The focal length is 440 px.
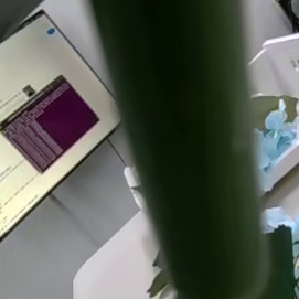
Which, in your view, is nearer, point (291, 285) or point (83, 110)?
point (291, 285)

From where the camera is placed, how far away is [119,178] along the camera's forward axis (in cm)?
233.0

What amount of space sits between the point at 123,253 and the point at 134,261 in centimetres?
8.9

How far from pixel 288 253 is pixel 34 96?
1905 millimetres

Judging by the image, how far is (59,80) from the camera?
2.146 metres

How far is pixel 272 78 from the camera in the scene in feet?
2.714

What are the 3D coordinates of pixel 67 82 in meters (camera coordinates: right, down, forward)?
(-0.388, -0.314, 2.167)

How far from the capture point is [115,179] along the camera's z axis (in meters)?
2.324

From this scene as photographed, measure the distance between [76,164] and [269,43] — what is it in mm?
1442

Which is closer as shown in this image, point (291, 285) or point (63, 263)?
point (291, 285)

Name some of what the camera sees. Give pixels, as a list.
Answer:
- thick green stem (178,192)

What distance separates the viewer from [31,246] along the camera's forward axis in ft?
7.467

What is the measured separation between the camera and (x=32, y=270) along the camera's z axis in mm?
2301

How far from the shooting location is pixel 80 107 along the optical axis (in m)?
2.172

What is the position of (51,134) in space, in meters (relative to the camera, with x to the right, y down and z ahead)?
(-0.453, -0.066, 2.069)

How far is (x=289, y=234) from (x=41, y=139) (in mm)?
1844

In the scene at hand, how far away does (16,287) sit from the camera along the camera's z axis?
2297 millimetres
